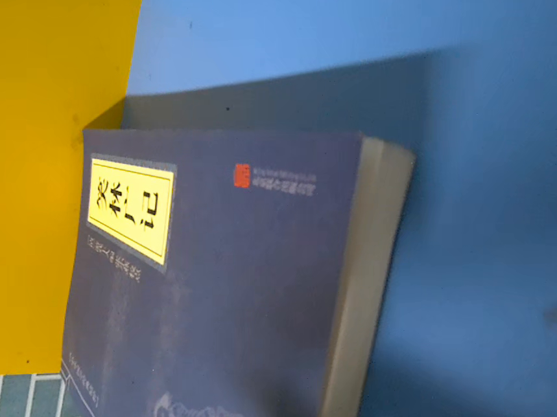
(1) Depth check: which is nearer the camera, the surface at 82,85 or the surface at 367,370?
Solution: surface at 367,370
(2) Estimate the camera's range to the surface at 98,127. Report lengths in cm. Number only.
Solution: 22.6
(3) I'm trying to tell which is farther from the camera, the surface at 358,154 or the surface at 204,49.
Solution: surface at 204,49
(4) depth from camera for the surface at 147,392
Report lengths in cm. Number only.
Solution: 14.5
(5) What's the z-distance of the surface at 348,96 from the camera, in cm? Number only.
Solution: 11.3
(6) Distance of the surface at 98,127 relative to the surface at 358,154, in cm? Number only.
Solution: 18.1
